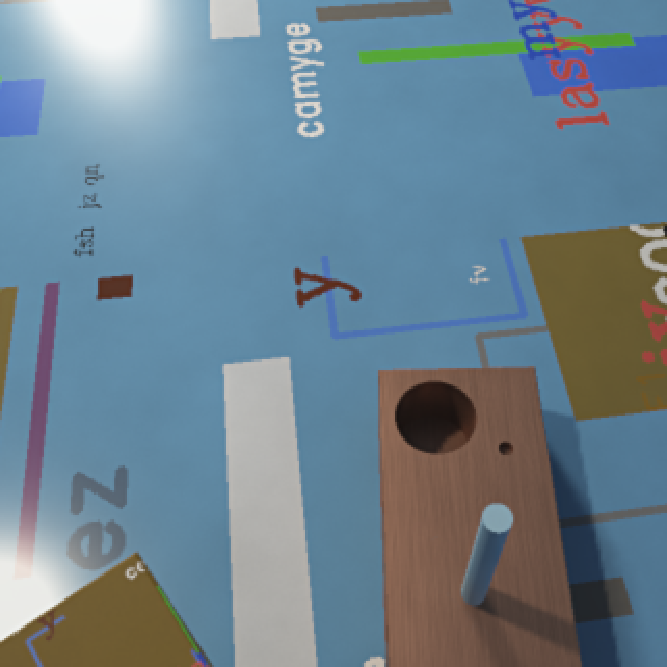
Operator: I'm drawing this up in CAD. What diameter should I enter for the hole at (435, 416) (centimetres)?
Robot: 3.1
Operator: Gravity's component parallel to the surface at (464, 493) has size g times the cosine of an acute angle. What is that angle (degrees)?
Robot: 90
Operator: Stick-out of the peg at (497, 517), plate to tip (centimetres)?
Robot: 6.6
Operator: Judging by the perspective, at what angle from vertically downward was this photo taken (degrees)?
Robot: 34
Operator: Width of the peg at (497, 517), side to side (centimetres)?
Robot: 0.8
